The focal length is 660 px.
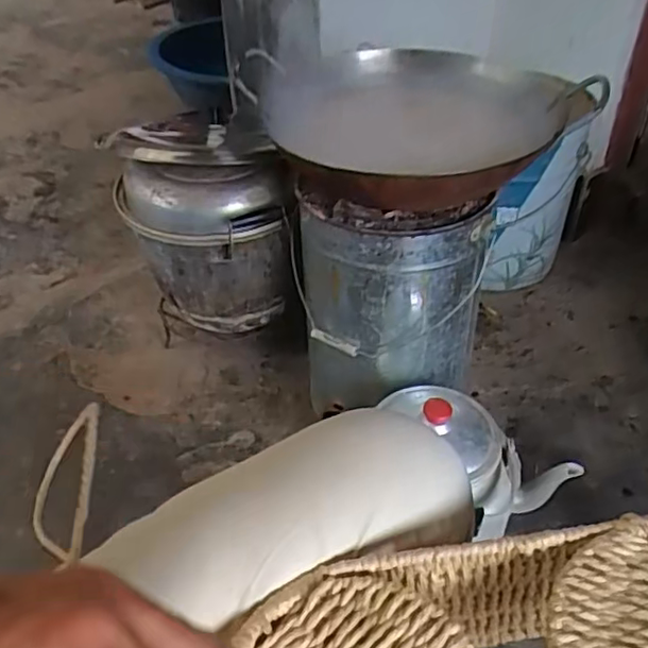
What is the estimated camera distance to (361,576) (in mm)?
324

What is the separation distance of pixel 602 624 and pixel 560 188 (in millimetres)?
975

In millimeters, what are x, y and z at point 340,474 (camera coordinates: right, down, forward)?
(9, 83, 363)

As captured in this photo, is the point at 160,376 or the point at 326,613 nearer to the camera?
the point at 326,613

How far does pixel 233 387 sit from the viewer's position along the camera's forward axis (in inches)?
43.14

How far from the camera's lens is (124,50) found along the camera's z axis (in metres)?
2.255

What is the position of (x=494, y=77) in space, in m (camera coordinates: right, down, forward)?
(0.221, -0.320, 0.857)

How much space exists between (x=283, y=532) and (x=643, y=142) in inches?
48.93

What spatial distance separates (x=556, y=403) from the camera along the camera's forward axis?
1.040 meters

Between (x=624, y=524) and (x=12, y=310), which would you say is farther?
(x=12, y=310)

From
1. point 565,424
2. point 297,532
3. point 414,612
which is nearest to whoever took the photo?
point 414,612

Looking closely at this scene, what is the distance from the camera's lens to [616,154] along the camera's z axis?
1.323m

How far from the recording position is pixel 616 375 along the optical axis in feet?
3.550

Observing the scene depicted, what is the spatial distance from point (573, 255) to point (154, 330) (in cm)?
82.9

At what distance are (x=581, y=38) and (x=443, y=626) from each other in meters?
1.240

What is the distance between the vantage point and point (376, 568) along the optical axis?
12.89 inches

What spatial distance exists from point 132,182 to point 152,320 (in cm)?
31.4

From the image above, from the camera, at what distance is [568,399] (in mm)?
1045

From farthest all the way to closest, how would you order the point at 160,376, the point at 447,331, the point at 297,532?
1. the point at 160,376
2. the point at 447,331
3. the point at 297,532

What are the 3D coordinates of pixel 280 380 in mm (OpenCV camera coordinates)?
(-70, 92, 1071)

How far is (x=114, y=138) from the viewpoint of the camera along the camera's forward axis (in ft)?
2.992

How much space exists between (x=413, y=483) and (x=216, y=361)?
0.803m

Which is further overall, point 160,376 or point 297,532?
point 160,376
